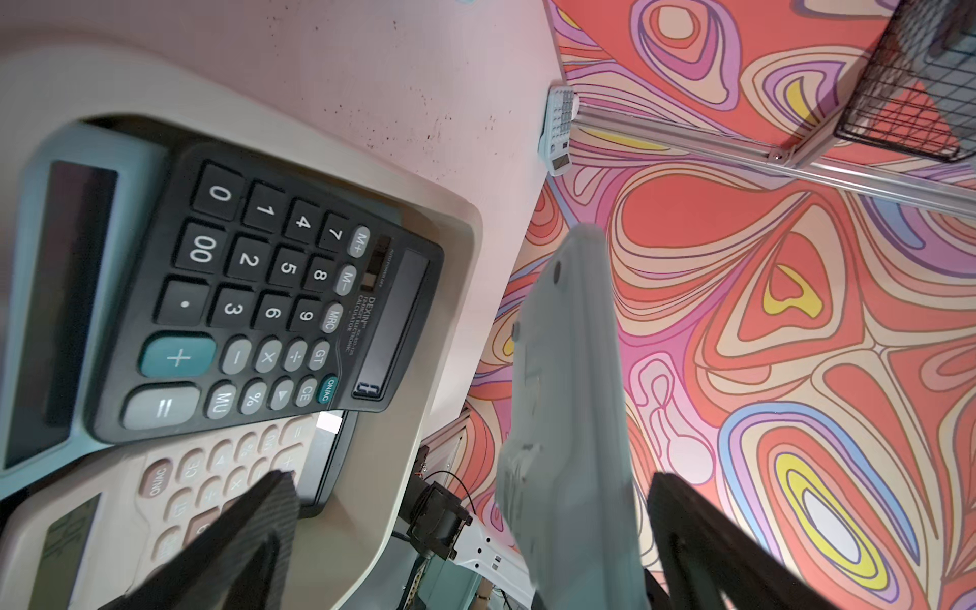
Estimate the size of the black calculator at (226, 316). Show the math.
Actual span ≈ 14.9 cm
Opposite edges: (128, 278), (398, 384)
Span in pixels = √((398 − 128)² + (384 − 278)²) = 290 px
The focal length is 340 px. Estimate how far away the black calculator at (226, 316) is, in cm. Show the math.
Distance = focal length × actual span / span in pixels = 340 × 14.9 / 290 = 17.5 cm
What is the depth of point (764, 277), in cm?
67.1
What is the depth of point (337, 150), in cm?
11.9
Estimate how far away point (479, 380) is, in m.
0.88
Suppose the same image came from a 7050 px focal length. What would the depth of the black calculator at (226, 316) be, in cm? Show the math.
Distance = focal length × actual span / span in pixels = 7050 × 14.9 / 290 = 362.2 cm
